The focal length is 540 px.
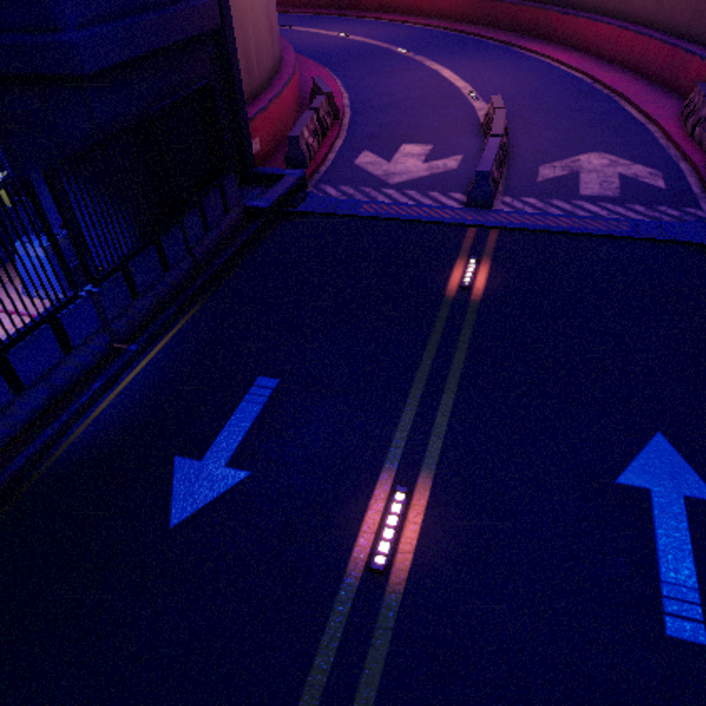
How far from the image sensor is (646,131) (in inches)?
684

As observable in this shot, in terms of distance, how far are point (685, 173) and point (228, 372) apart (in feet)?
42.4

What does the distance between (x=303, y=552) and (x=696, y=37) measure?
74.0ft

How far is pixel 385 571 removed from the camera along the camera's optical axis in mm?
5598

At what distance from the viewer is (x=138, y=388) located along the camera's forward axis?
27.4ft

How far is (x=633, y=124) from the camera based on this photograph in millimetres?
17957

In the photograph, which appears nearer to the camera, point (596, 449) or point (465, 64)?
point (596, 449)

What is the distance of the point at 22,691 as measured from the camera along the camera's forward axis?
4.68 m

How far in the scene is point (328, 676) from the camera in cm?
471

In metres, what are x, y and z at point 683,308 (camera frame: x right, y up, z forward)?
(5.68, 0.70, 9.51)

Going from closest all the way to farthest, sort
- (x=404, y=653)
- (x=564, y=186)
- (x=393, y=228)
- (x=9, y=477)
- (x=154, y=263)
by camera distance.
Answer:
(x=404, y=653)
(x=9, y=477)
(x=154, y=263)
(x=393, y=228)
(x=564, y=186)

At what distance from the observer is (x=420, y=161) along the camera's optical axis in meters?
16.2

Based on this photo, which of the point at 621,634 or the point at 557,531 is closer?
the point at 621,634

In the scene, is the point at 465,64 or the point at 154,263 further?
the point at 465,64

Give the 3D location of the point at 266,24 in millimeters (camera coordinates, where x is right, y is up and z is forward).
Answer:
(-2735, 10156, 18306)

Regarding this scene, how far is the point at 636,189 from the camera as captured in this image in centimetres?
1379

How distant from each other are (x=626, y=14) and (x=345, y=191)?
58.0 feet

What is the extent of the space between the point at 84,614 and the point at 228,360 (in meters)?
4.48

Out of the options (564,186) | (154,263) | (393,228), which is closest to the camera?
(154,263)

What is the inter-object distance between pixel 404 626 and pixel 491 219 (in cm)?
976

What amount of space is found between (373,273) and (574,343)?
411 centimetres

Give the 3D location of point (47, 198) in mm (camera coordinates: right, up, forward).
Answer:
(-5900, 2906, 10697)

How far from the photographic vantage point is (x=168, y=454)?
717cm
